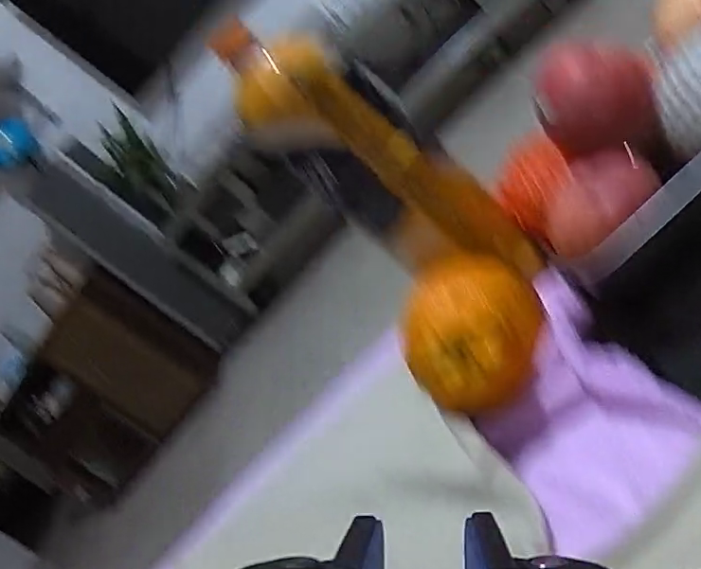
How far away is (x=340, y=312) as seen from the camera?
1979mm

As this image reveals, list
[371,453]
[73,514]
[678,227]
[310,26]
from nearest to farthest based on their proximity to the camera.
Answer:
[678,227], [371,453], [310,26], [73,514]

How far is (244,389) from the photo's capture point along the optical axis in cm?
222.9

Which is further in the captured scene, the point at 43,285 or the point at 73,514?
the point at 73,514

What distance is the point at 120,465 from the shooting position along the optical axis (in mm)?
2666

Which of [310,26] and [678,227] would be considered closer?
[678,227]

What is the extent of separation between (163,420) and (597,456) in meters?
2.382

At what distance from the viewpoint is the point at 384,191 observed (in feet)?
1.547

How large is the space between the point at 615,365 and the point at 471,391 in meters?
0.086

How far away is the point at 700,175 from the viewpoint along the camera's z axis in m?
0.385

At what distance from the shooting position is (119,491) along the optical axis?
2.724 m

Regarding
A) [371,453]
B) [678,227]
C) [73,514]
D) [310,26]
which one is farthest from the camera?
[73,514]

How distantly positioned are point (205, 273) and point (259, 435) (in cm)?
76.5

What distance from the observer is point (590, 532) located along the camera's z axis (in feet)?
1.075

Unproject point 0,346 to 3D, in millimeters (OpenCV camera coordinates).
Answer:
(-1519, 226, 2777)

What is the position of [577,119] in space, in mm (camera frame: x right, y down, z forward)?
(142, -108, 428)

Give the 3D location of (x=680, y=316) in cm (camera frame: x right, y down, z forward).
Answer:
(19.1, 1.6, 37.8)

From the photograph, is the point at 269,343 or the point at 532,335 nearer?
the point at 532,335

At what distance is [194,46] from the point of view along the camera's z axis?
234.2cm

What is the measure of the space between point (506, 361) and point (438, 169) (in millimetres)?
151

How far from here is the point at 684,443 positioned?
314 mm

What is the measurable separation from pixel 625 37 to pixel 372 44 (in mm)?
929

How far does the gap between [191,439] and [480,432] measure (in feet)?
6.898
